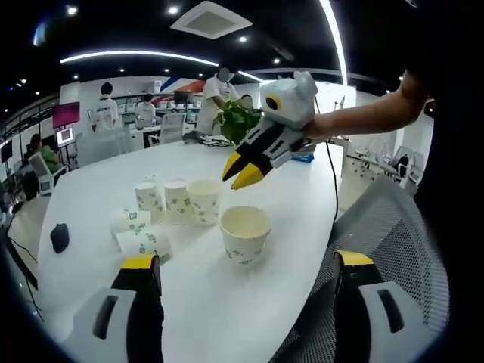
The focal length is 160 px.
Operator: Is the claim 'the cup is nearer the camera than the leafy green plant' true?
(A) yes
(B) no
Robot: (A) yes
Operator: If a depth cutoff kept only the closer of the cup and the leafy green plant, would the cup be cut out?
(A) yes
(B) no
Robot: (B) no
